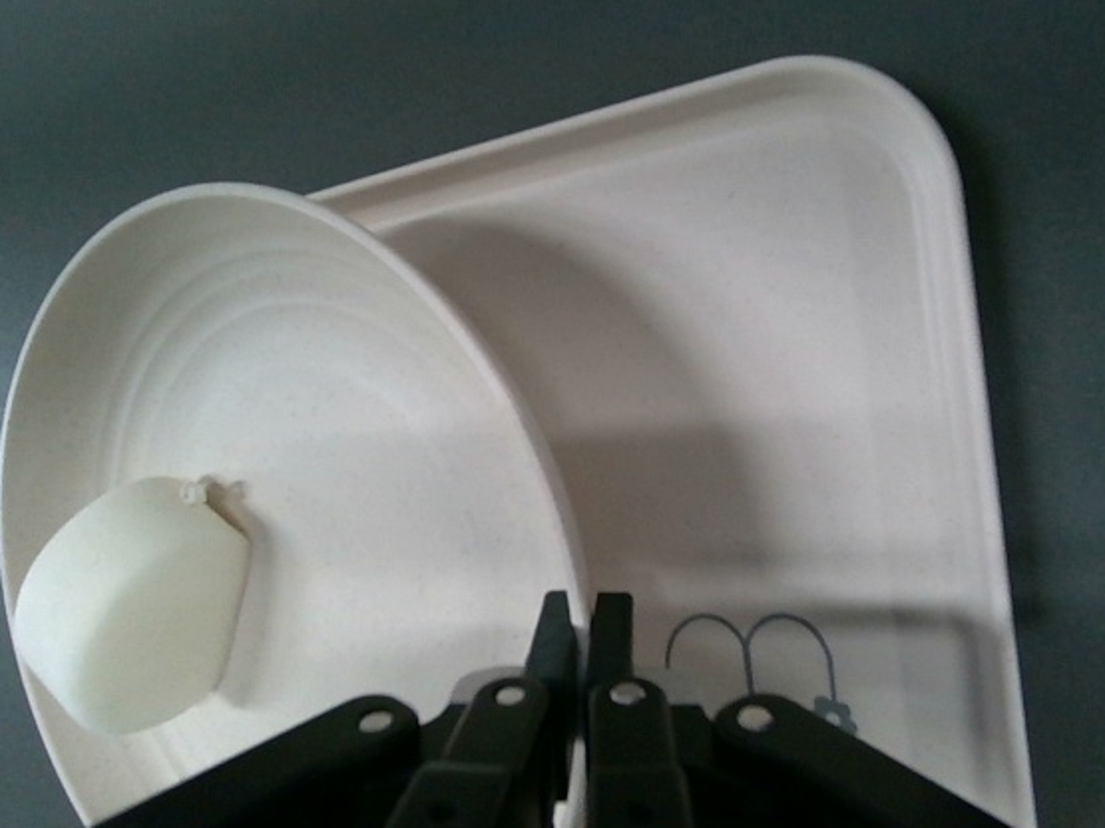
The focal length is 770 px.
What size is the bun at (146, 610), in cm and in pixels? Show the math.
True size ≈ 6.4 cm
Edge pixels: (69, 519), (213, 689)
Size in the image = sqrt((213 - 69)^2 + (689 - 519)^2) = 223 px
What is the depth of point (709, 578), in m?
0.184
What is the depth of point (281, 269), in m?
0.202
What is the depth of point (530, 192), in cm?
19.8
